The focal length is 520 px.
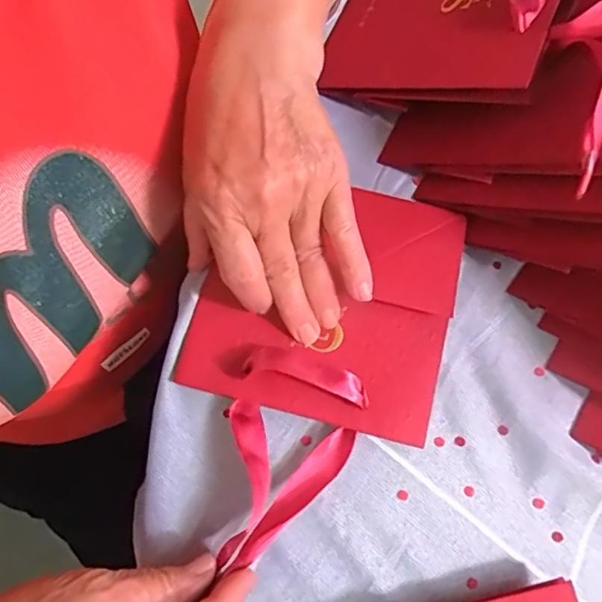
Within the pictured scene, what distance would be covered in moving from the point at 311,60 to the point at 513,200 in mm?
132

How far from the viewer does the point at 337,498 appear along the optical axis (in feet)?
0.900

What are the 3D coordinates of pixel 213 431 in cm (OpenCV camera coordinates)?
(-4.7, 7.0, 28.3)

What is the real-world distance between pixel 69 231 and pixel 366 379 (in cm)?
16.8

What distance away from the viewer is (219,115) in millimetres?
235

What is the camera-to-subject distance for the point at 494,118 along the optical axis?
29.4cm

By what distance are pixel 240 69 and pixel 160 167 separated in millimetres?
66

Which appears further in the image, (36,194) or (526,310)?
(526,310)

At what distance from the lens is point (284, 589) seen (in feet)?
0.862

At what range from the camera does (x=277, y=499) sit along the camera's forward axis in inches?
10.56

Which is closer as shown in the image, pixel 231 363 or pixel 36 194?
pixel 36 194

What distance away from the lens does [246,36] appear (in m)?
0.242

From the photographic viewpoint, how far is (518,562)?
0.889 feet

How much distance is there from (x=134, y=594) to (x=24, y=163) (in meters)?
0.186

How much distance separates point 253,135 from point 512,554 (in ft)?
0.811

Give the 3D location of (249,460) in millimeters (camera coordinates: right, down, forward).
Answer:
(-26, 81, 264)

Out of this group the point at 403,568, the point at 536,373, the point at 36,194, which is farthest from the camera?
the point at 536,373

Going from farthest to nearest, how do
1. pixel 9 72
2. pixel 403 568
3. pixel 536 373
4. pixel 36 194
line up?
pixel 536 373 → pixel 403 568 → pixel 36 194 → pixel 9 72

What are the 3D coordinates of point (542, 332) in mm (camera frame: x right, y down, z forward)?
(140, 18, 302)

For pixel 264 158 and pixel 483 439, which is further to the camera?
pixel 483 439

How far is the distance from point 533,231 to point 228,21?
0.189 metres

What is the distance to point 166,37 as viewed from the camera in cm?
25.5

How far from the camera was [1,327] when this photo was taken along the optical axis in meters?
0.235
